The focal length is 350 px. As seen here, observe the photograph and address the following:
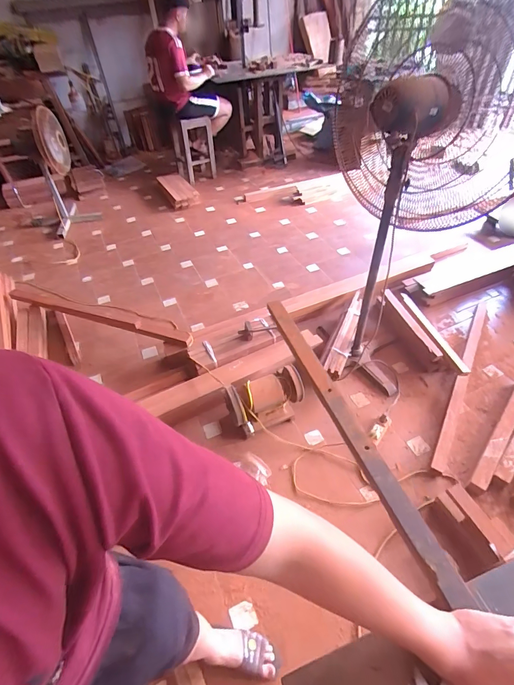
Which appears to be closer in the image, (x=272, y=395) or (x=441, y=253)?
(x=272, y=395)

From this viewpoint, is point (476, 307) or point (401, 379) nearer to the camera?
point (401, 379)

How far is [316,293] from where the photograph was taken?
2066 millimetres

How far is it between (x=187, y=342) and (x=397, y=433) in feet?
3.592

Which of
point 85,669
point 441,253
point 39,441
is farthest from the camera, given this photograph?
point 441,253

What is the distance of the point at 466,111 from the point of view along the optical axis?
1.095m

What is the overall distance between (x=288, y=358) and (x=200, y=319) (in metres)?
0.744

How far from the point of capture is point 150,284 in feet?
8.029

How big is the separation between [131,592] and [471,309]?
2.225m

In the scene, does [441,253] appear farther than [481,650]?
Yes

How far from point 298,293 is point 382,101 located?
1.230 metres

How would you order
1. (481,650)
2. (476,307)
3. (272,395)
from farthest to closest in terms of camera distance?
1. (476,307)
2. (272,395)
3. (481,650)

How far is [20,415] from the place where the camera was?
157 millimetres

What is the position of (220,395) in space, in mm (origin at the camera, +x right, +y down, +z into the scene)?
(-159, 233, 1553)

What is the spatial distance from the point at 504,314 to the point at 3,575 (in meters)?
2.508

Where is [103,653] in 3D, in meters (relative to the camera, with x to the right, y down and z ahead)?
(-0.195, 0.395, 0.449)

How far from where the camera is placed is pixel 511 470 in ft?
4.452

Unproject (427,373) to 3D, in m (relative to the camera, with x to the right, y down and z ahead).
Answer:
(0.845, 0.154, 1.750)

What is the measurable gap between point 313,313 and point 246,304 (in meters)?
0.438

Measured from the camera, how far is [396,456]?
4.872ft

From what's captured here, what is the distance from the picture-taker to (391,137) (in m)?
1.100

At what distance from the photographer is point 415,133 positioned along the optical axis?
1160mm

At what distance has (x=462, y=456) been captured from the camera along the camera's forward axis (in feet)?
4.815
